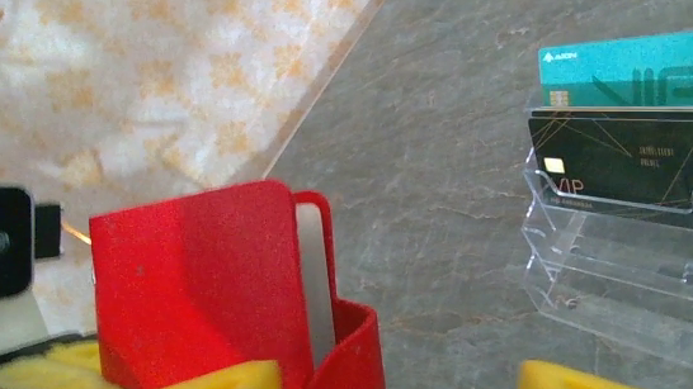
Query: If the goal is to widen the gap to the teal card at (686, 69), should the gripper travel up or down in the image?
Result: Down
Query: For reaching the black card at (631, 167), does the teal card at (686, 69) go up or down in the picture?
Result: Down
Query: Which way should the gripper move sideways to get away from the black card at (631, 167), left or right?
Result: Left
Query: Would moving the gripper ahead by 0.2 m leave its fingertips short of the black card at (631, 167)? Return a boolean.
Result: False
